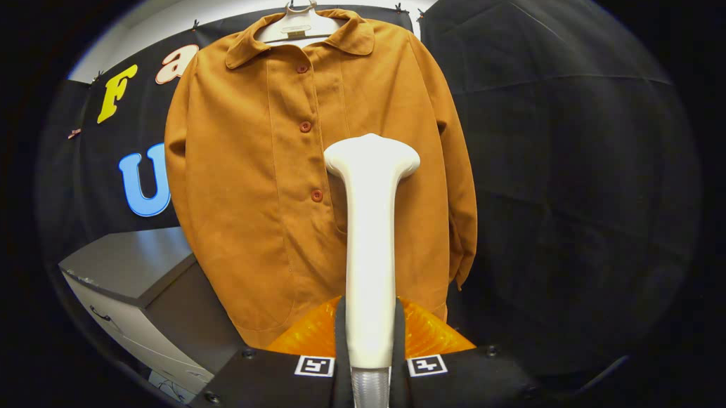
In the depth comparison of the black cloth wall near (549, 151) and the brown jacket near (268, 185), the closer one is the brown jacket.
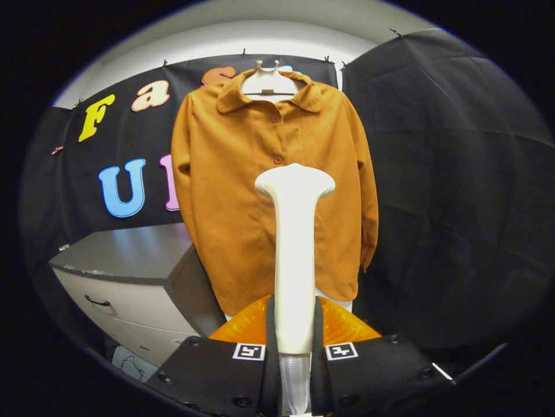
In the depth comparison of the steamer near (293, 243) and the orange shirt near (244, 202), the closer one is the steamer.
